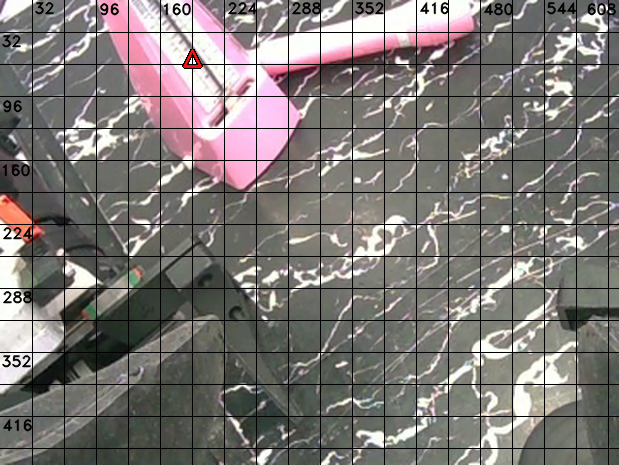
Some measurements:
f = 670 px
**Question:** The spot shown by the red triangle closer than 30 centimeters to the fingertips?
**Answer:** No

